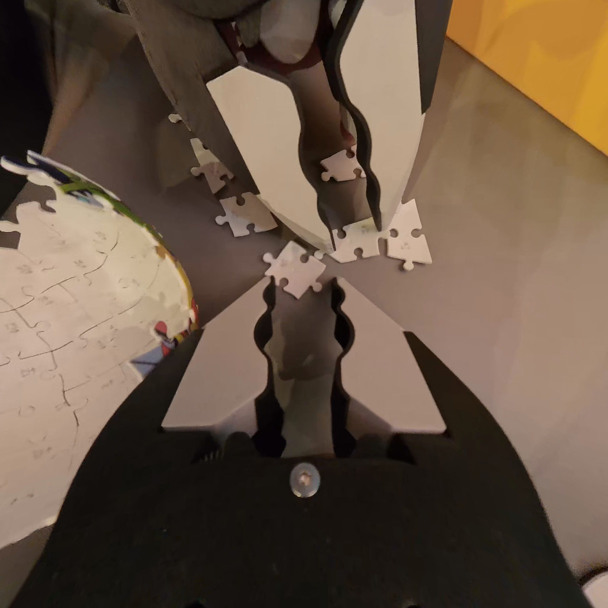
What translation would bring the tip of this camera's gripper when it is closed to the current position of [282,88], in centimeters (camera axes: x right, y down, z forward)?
(-0.8, -6.0, -6.4)

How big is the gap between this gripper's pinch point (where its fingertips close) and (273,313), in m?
0.03

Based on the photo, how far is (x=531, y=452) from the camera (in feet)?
0.45

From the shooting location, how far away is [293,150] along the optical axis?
0.10 meters

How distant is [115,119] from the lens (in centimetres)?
17.6

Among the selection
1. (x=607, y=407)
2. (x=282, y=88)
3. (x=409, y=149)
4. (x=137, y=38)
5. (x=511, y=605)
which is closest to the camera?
(x=511, y=605)

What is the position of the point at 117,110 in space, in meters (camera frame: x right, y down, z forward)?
(-0.129, -0.135, 0.177)

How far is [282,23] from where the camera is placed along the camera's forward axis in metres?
0.09

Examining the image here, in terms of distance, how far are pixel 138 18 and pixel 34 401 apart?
0.17 meters

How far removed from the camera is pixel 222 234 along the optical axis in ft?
0.54

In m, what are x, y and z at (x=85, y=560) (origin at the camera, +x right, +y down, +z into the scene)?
(-0.034, 0.040, 0.040)

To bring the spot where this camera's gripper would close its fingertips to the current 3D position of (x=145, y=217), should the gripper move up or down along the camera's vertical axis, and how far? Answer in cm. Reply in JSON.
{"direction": "up", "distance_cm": 4.2}

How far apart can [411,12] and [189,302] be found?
124mm

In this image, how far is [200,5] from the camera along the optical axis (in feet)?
0.23

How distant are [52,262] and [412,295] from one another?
0.20m

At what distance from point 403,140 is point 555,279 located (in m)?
0.12

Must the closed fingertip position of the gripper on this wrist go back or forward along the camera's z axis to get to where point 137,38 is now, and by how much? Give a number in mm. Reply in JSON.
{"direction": "forward", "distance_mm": 30}

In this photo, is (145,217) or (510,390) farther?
(145,217)

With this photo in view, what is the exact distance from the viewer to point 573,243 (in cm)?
14.8

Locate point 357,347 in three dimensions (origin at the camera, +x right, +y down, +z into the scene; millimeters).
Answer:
(18, 15, 87)

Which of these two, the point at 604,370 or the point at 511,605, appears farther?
the point at 604,370

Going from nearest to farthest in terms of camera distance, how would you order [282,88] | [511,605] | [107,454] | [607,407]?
[511,605] → [107,454] → [282,88] → [607,407]

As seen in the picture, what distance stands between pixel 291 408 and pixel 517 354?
0.13 metres

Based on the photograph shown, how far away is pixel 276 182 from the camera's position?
111 mm

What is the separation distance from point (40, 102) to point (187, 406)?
263 millimetres

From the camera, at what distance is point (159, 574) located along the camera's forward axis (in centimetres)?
3.9

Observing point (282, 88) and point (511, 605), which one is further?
point (282, 88)
